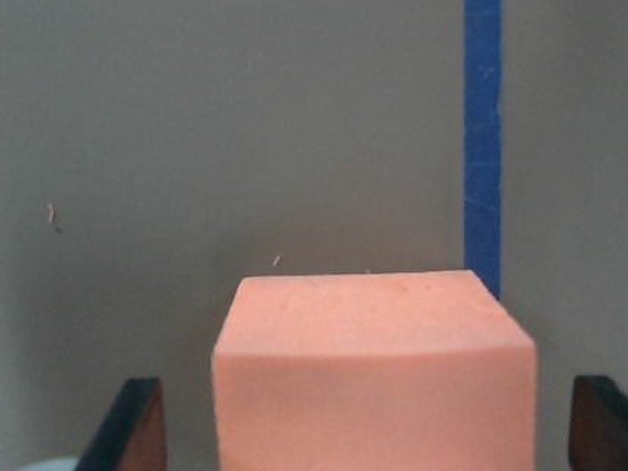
Measured from the camera, the orange block located at (373,429) is 11.3 centimetres away.
The z-distance from the camera to the spot at (472,421) is 11.3 centimetres.
Measured in 3D, the distance from the orange block located at (373,429) to the spot at (286,442) is 1.5 centimetres.
The spot at (138,390) is at a depth of 13.2 centimetres.
As far as I can tell, the spot at (36,206) is 15.6 centimetres from the camera.
The image puts the spot at (573,129) at a depth of 15.5 centimetres.
Measured from the camera, the spot at (435,423) is 11.3 centimetres away.
As far as I can tell, the spot at (286,442) is 11.3 centimetres from the camera.
